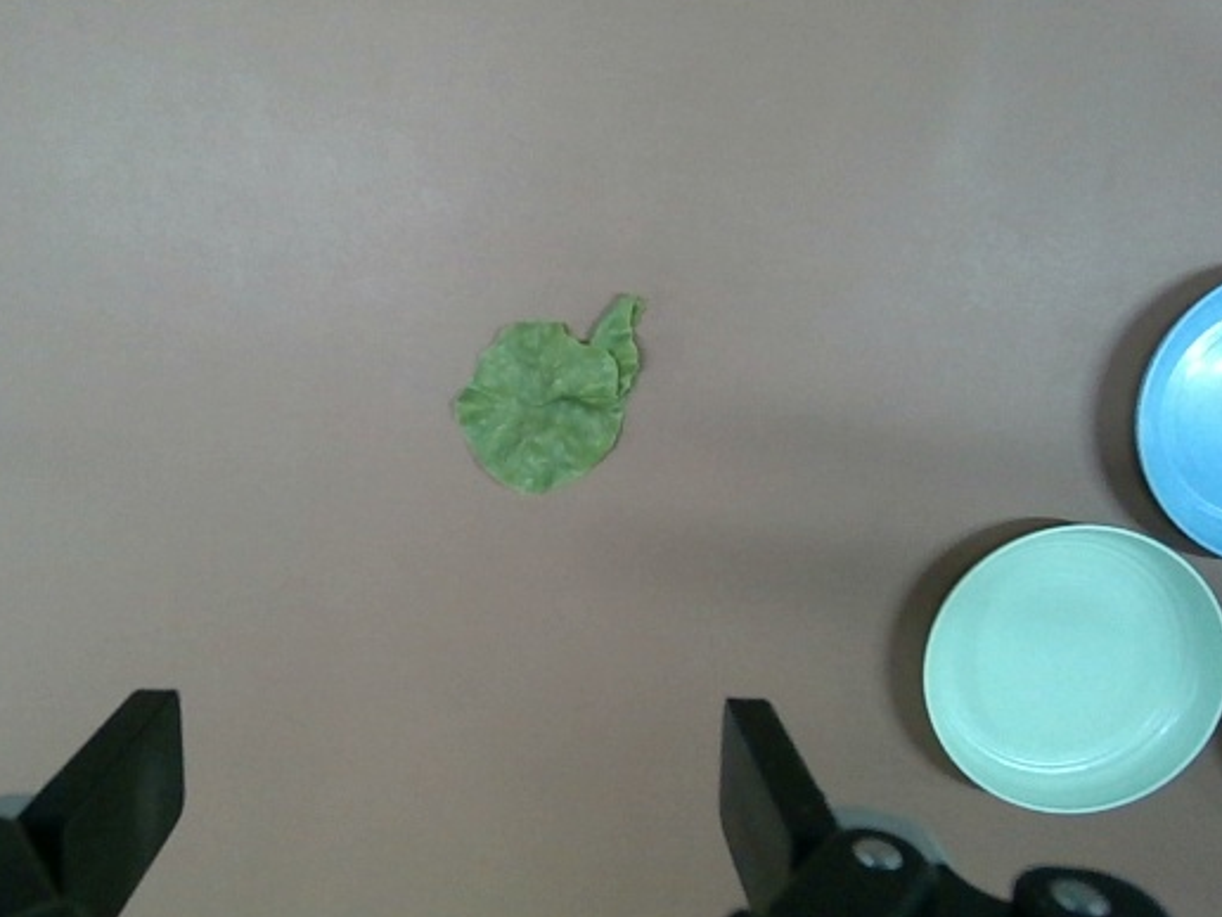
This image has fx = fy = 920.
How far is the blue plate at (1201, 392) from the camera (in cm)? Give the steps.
Physical size ~ 15.7 cm
Opposite edges: (1199, 302), (1199, 543)
Size in pixels = 543 - 302 = 241 px
Depth = focal length * physical size / size in pixels = 920 * 15.7 / 241 = 59.9 cm
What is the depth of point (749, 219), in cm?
59.9
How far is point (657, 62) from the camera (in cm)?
59.0
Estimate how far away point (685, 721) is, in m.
0.64
